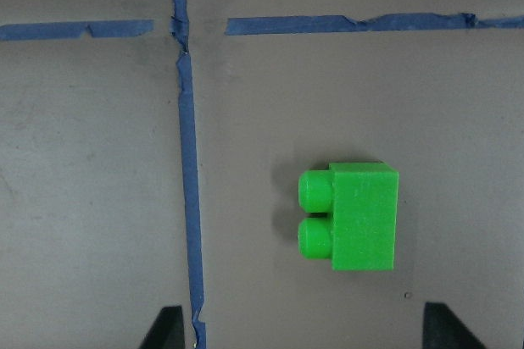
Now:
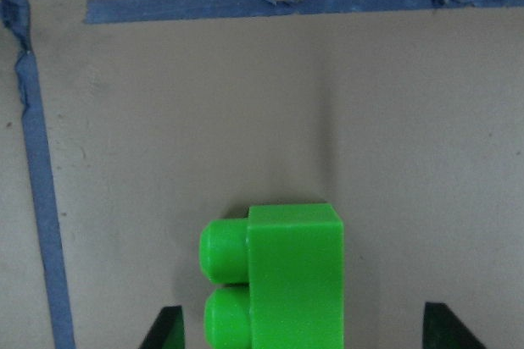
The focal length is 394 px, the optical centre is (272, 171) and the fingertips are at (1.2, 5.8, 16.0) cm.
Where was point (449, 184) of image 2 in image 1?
[471, 152]
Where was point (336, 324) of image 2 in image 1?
[389, 242]
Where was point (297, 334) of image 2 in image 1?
[363, 247]
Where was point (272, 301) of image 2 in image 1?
[347, 225]
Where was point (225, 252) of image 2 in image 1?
[318, 192]
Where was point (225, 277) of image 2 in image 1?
[317, 208]
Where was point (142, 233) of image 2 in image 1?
[254, 178]
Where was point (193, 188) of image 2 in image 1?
[291, 149]
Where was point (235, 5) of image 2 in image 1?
[328, 24]
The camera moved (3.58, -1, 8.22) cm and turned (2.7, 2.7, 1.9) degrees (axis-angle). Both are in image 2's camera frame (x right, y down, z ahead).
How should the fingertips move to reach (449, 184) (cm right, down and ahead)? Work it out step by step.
Same point in image 1: (471, 152)
Lens distortion: small
Corrected for the turn = (471, 152) rotated by (-2.7, -2.7, -1.9) degrees = (448, 165)
Parallax in y = 165 - 184 = -19 px
Pixels from centre = 165 - 171 = -6 px
Depth = (focal length × move down - pixels from centre × move ahead) / parallax = (394 × (-1) - (-6) × 8.22) / (-19) = (-394 - (-49.32)) / (-19) = -344.68 / (-19) = 18.1 cm
Right of the camera = (x - centre x) × depth / focal length = (449 - 272) × 18.1 / 394 = 8.1 cm
Down from the camera = (y - centre y) × depth / focal length = (184 - 171) × 18.1 / 394 = 0.6 cm
From the fingertips = (right, down, depth) - fingertips = (8.1, 0.6, 18.1) - (1.2, 5.8, 16.0) = (6.9, -5.2, 2.1) cm
Would closing now pinch that exact spot? no
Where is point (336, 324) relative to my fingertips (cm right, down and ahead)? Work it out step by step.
Same point in image 1: (389, 242)
Lens distortion: small
Corrected for the turn = (389, 242) rotated by (-2.7, -2.7, -1.9) degrees = (373, 257)
Parallax in y = 257 - 324 = -67 px
Pixels from centre = 257 - 171 = 86 px
Depth = (focal length × move down - pixels from centre × move ahead) / parallax = (394 × (-1) - 86 × 8.22) / (-67) = (-394 - 706.92) / (-67) = -1100.92 / (-67) = 16.4 cm
Right of the camera = (x - centre x) × depth / focal length = (336 - 272) × 16.4 / 394 = 2.7 cm
Down from the camera = (y - centre y) × depth / focal length = (324 - 171) × 16.4 / 394 = 6.4 cm
From the fingertips = (right, down, depth) - fingertips = (2.7, 6.4, 16.4) - (1.2, 5.8, 16.0) = (1.5, 0.6, 0.4) cm
Would closing now pinch that exact spot? yes
